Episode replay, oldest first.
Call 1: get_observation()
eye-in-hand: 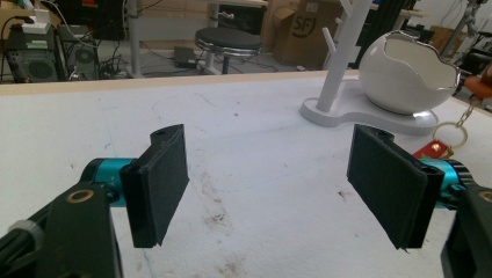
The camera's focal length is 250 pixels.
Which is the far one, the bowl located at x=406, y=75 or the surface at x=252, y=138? The bowl located at x=406, y=75 is further away.
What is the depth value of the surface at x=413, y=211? It's about 71 mm away.
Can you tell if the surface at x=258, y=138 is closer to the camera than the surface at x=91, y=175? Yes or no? no
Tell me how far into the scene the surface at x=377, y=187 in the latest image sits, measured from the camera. Roughly 89 mm from the viewpoint.
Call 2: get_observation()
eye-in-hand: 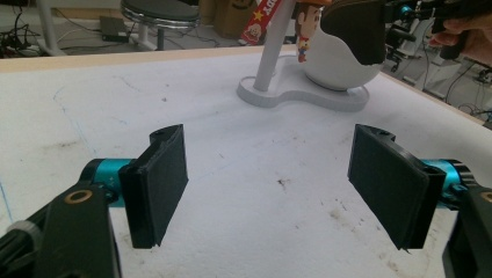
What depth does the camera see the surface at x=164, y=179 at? 80 mm from the camera.
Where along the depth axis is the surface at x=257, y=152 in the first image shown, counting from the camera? Around 266 mm.
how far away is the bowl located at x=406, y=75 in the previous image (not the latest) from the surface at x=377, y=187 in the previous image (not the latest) It's about 315 mm.
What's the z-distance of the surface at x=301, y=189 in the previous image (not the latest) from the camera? Estimated at 231 mm.
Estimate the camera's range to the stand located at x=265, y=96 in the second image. Roughly 317 mm from the viewpoint.
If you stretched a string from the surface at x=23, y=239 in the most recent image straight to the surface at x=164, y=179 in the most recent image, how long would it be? Best guess: 35 mm.
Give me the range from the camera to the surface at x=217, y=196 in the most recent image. The camera is 194 mm from the surface at x=217, y=196 in the most recent image.
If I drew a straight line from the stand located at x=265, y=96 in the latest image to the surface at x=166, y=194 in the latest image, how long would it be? About 250 mm apart.
